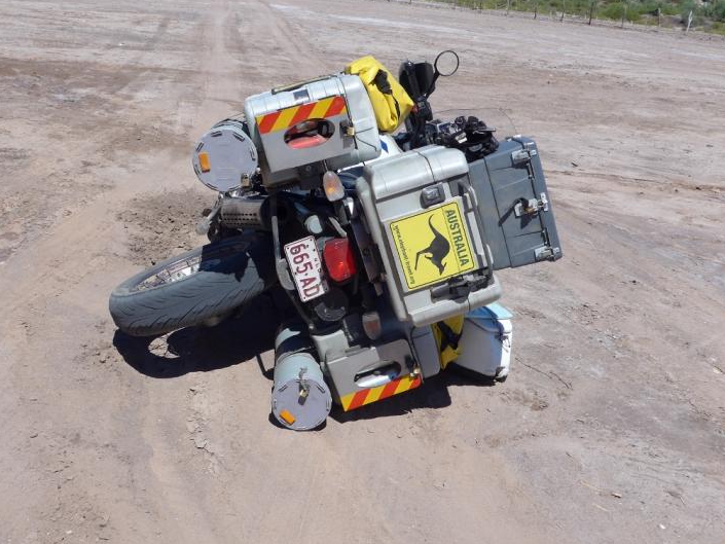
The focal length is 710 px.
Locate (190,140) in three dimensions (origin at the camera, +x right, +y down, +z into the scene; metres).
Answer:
(-2.56, -1.96, 10.52)

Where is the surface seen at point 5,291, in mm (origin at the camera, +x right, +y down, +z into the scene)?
(-3090, 169, 6057)

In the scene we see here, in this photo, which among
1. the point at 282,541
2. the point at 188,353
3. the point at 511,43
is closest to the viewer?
the point at 282,541

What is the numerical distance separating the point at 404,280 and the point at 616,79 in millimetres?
16495

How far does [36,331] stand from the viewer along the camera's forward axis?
5548mm

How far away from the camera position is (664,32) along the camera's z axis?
33.2m

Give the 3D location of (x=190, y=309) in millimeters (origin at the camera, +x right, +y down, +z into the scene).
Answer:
(-1226, 264, 5021)

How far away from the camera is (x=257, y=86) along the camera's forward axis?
1482 cm

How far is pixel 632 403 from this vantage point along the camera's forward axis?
17.8 ft

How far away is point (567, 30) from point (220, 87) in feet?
67.3

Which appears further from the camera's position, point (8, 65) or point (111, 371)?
point (8, 65)

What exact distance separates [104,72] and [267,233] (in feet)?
35.1

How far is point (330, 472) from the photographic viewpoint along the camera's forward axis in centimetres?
452

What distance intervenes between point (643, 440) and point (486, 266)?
1721 millimetres

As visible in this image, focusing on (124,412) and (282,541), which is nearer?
(282,541)

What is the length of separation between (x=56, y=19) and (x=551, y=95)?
45.2 feet

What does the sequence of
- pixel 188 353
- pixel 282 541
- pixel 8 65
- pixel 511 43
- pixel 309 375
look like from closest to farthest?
1. pixel 282 541
2. pixel 309 375
3. pixel 188 353
4. pixel 8 65
5. pixel 511 43

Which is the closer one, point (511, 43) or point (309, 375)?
point (309, 375)

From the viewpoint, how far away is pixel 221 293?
5.06m

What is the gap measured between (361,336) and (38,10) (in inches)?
802

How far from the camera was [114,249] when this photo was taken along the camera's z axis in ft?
22.8

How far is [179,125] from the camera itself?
11235 millimetres

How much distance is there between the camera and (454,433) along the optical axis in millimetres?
4962
